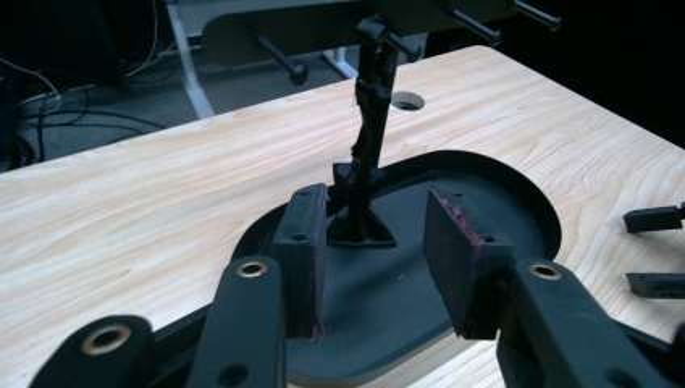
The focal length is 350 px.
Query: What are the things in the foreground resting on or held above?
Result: A light wooden table
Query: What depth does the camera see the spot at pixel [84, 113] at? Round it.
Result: 145 centimeters
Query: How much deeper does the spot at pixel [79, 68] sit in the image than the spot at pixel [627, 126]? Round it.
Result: 89 centimeters
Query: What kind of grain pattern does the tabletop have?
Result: Wood
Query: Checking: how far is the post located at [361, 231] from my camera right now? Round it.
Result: 23 centimeters
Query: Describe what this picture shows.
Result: A black gripper's open jaws face a black stand with pegs along its top bar and a tray-like base, with part of another gripper at the right edge.
